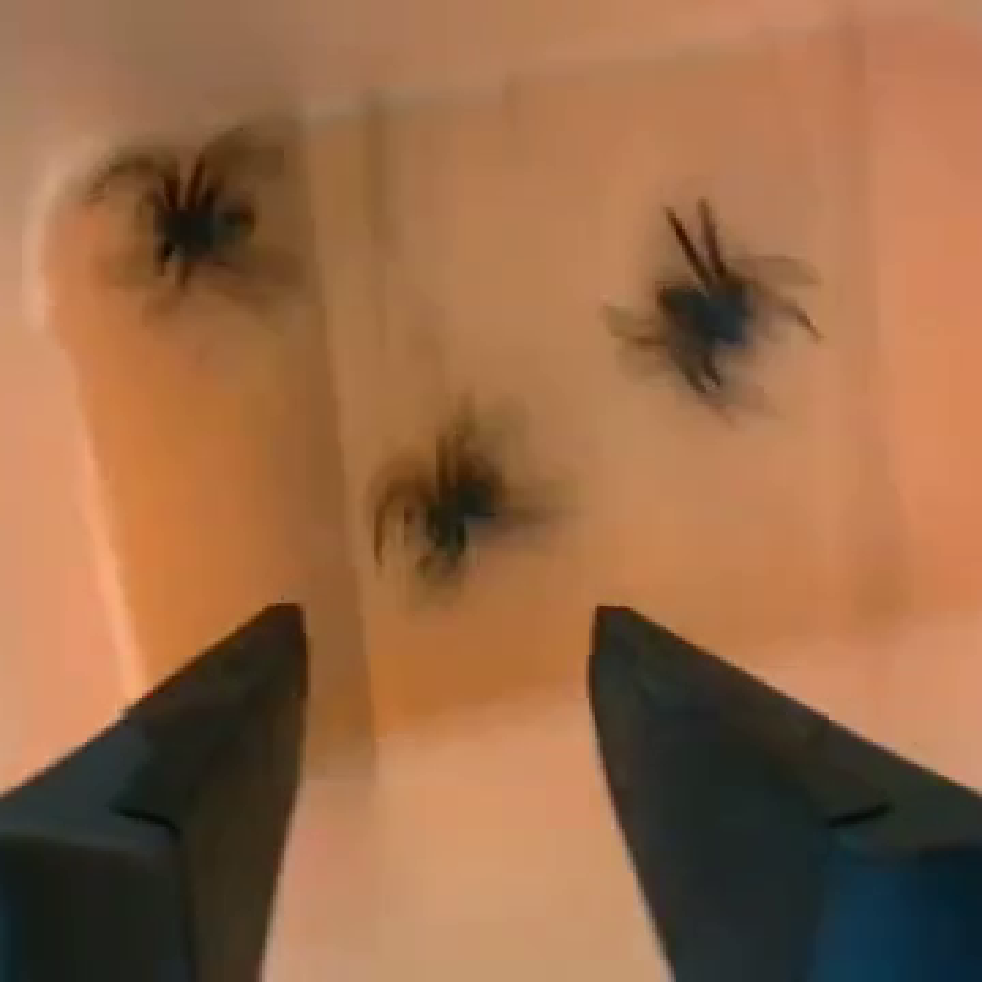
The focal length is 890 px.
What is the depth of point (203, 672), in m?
0.08
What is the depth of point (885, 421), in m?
0.16
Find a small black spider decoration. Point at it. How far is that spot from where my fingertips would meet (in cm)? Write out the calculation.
Where the fingertips would meet: at (458, 652), depth ≈ 11.0 cm
Small black spider decoration: at (713, 309), depth ≈ 15.2 cm
Forward = object depth − fingertip depth = 15.2 − 11.0 = 4.2 cm
Right of the fingertips ≈ 4.8 cm
Down from the fingertips ≈ -5.2 cm
Straight-line distance = √(forward² + right² + down²) = √(4.2² + 4.8² + (-5.2)²) = 8.2 cm
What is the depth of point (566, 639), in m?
0.16
